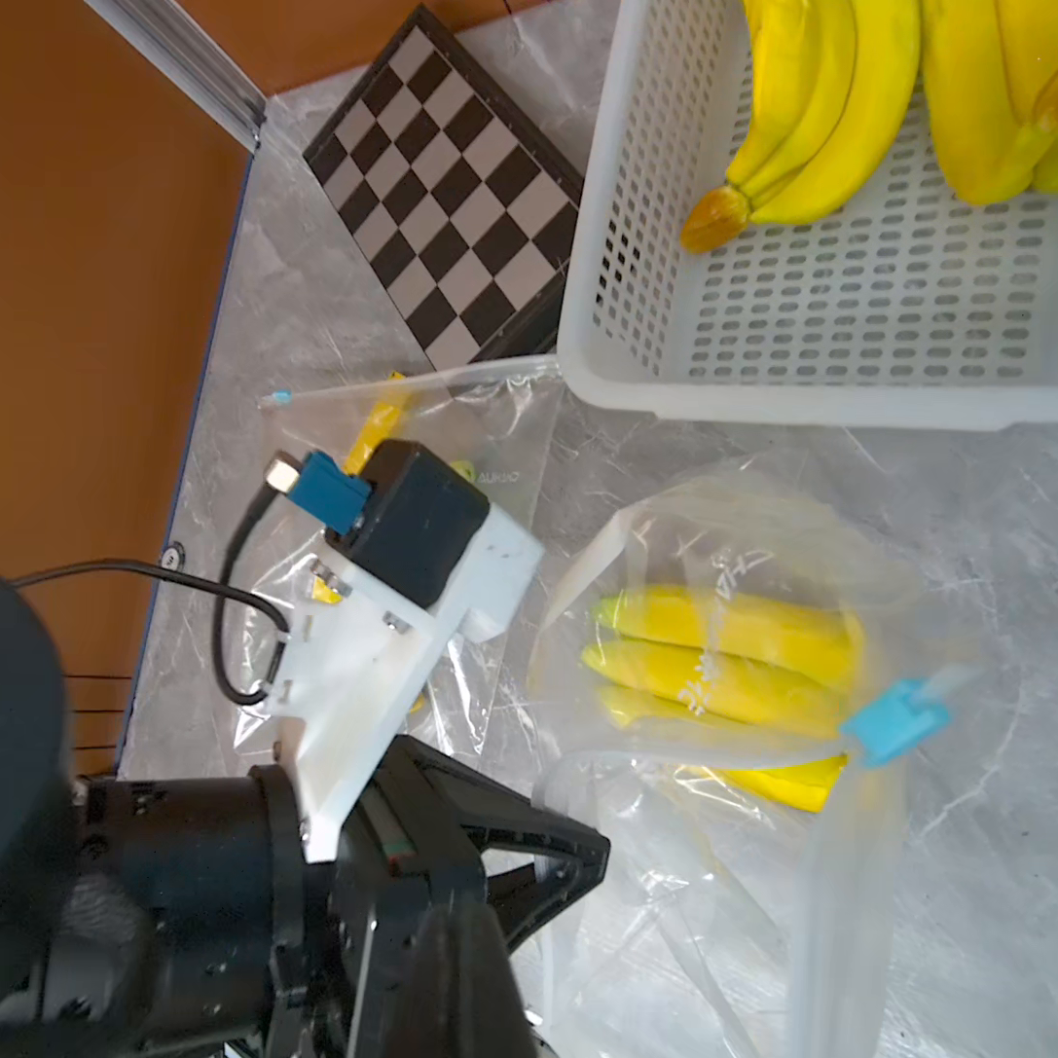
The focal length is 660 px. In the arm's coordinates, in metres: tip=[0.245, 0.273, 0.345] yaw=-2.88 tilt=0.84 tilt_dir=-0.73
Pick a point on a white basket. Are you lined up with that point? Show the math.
White basket: at (931, 313)
Where the gripper would land if it went straight down: (769, 776)
Error right in the image ≈ 0.104 m
Error up in the image ≈ 0.237 m
Image right, in the arm's axes = (cos(yaw), sin(yaw)) = (cos(-2.88), sin(-2.88)) = (-0.966, -0.259)
Image up, in the arm's axes = (-sin(yaw), cos(yaw)) = (0.259, -0.966)
Move = error right × image right + error up × image up = 0.104 × (-0.966, -0.259) + 0.237 × (0.259, -0.966) = (-0.039, -0.256) m
Target = tip + move = (0.245, 0.273) + (-0.039, -0.256) = (0.206, 0.017) m
Distance to move = √((-0.039)² + (-0.256)²) = 0.259 m
Lined up (within 0.02 m)? 0.259 ≥ 0.02, so no
